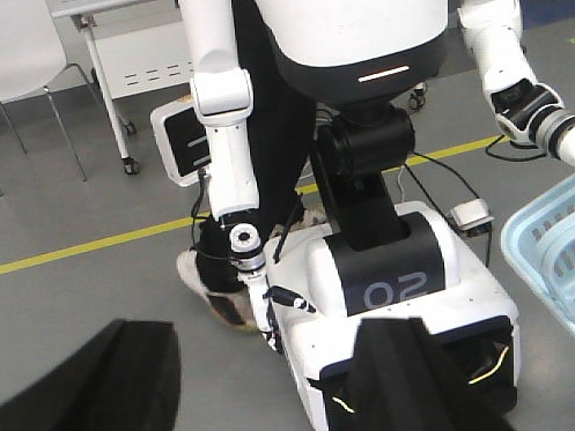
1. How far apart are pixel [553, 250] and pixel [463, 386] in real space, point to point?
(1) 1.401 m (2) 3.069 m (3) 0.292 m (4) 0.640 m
4
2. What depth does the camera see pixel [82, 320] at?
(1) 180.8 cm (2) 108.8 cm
1
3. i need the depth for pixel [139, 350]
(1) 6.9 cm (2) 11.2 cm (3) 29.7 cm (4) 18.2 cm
2
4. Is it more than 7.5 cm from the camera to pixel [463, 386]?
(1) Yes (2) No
1
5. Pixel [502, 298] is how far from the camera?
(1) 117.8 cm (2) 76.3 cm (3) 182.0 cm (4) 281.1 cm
1
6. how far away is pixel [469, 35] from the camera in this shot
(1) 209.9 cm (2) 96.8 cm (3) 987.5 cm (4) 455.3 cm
2
